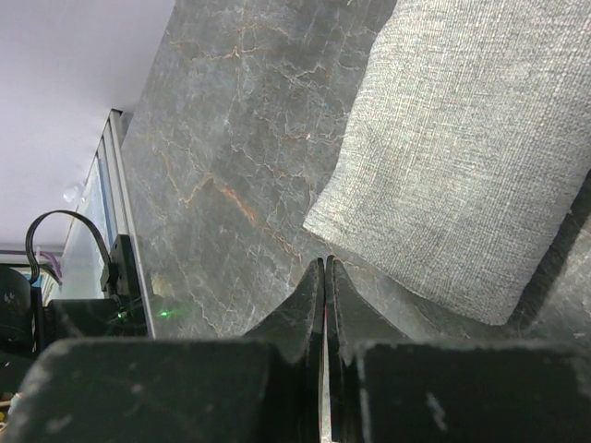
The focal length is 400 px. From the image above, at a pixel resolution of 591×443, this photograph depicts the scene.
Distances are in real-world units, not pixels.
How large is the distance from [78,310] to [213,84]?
0.227 meters

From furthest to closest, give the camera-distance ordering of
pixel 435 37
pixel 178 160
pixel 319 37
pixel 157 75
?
pixel 157 75, pixel 178 160, pixel 319 37, pixel 435 37

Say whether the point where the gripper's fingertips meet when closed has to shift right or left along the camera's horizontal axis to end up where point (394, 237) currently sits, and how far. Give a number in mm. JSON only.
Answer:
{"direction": "right", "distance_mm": 22}

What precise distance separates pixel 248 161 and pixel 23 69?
1.293 ft

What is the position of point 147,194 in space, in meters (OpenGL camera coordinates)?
(-0.147, 0.027, -0.412)

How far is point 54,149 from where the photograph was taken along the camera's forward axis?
58.0 cm

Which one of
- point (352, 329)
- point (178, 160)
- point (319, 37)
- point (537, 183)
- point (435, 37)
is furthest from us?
point (178, 160)

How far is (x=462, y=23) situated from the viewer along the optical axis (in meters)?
0.120

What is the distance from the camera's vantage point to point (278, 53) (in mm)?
249

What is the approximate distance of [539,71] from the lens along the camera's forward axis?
0.336ft

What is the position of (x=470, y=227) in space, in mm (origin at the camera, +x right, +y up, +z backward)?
(52, -2, -114)

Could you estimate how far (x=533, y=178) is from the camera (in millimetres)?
102

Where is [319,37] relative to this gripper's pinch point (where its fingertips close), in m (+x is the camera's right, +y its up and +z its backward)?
(0.002, 0.119, -0.070)

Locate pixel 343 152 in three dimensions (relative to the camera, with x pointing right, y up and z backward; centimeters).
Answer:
(2.0, 2.8, -16.0)

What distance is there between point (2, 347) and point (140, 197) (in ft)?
0.575

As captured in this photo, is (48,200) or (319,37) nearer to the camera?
(319,37)

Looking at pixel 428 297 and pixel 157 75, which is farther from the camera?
pixel 157 75

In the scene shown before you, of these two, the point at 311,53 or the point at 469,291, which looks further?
the point at 311,53

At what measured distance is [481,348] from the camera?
0.106ft

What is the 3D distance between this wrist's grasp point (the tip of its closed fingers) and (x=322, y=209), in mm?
24

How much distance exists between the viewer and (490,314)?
111 millimetres

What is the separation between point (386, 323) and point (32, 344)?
0.332m

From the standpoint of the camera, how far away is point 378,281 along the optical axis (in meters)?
0.167

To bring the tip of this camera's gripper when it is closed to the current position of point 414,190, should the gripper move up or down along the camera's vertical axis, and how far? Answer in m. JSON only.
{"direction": "up", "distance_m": 0.028}

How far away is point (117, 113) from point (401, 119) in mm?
521

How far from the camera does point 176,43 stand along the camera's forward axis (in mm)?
394

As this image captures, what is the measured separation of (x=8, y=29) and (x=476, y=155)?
0.535 meters
